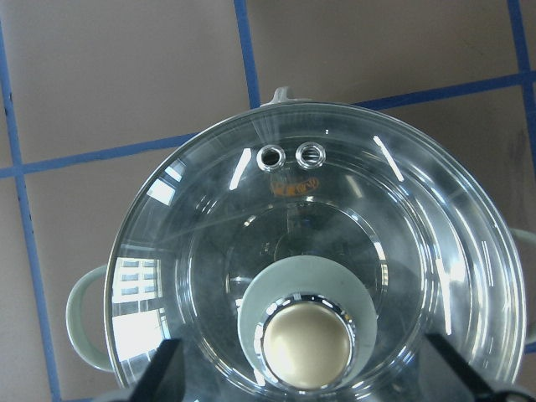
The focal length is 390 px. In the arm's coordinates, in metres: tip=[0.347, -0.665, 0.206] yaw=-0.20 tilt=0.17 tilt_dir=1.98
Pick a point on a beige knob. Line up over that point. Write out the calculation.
Beige knob: at (306, 342)
Spot straight below the gripper: (299, 339)
Offset right in the image ≈ 0.002 m
Offset up in the image ≈ -0.002 m
Image right, in the arm's axes = (cos(yaw), sin(yaw)) = (cos(-0.20), sin(-0.20)) = (0.980, -0.199)
Image up, in the arm's axes = (-sin(yaw), cos(yaw)) = (0.199, 0.980)
Move = offset right × image right + offset up × image up = 0.002 × (0.980, -0.199) + (-0.002) × (0.199, 0.980) = (0.002, -0.002) m
Target = tip + move = (0.347, -0.665) + (0.002, -0.002) = (0.349, -0.667) m
Distance to move = √(0.002² + (-0.002)²) = 0.003 m
Lined up before the move (within 0.02 m)? 0.003 < 0.02, so yes
